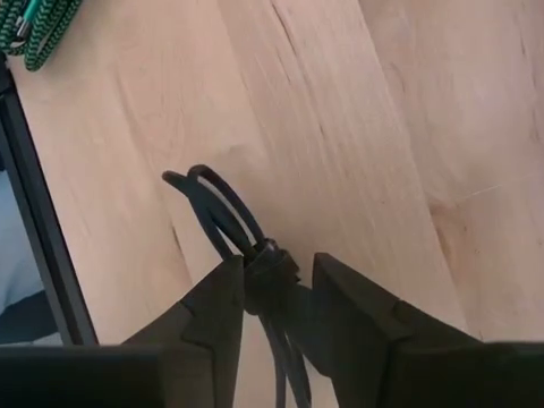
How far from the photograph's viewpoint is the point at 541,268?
0.117 metres

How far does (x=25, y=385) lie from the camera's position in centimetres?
3.4

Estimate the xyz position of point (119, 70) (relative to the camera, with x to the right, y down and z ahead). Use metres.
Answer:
(-0.062, -0.054, 0.146)

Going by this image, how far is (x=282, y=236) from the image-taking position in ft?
0.444

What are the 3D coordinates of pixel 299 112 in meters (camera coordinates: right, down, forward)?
(0.010, -0.032, 0.130)

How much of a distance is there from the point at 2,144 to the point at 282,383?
0.539 ft

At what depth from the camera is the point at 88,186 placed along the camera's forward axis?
15.4 centimetres

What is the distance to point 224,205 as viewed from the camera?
0.437ft

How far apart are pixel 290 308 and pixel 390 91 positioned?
0.262 ft

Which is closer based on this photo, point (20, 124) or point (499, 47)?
point (499, 47)

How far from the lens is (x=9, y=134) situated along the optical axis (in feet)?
0.538

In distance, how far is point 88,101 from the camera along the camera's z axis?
0.151 m

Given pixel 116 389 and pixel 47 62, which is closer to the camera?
pixel 116 389

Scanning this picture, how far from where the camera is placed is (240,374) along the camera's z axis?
14.3cm

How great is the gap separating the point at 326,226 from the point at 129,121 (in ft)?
0.292

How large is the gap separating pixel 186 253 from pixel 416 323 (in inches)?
3.87

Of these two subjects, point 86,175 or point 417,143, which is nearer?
point 417,143
